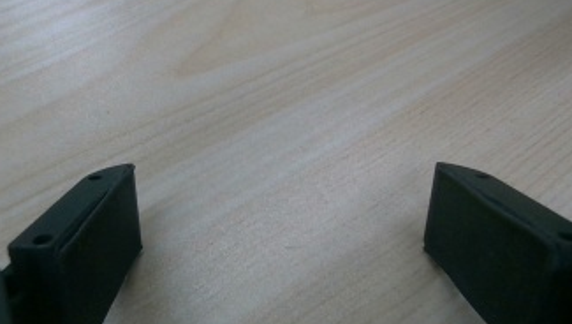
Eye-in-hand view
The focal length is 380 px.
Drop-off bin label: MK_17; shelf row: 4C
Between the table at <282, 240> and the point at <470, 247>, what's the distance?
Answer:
About 4.5 cm.
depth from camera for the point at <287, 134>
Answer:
It's about 12.0 cm away.
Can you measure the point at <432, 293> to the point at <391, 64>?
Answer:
It comes to 7.8 cm.
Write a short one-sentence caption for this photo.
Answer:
Two dark gripper fingers hover over a bare, light wood-grain surface.
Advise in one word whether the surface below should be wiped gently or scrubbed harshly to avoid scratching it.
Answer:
Gently
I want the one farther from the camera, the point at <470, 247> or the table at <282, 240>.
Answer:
The more distant is the table at <282, 240>.
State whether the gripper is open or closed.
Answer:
It is open.
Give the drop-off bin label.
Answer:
MK_17
